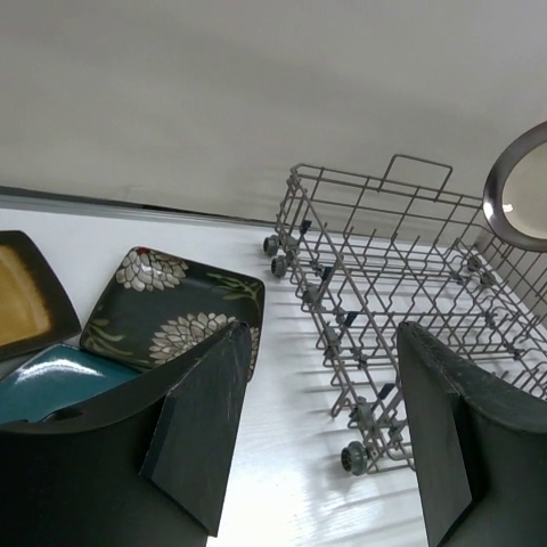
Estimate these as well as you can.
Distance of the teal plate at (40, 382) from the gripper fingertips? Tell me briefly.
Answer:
Around 0.389 m to the teal plate.
